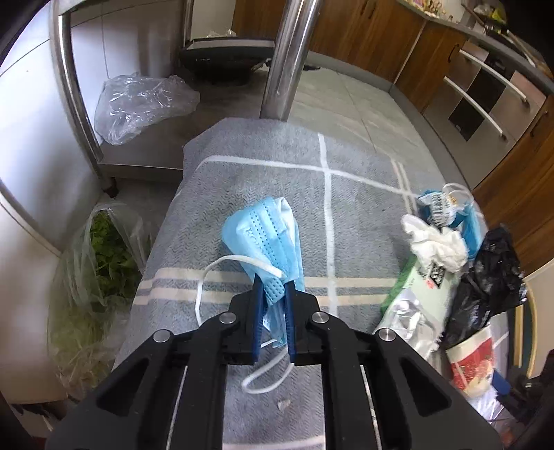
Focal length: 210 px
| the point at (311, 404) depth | 0.105 meters |
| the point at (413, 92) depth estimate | 0.939 meters |
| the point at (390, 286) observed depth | 0.168 meters |
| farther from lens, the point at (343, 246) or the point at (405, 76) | the point at (405, 76) |
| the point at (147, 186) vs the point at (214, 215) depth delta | 0.238 meters |
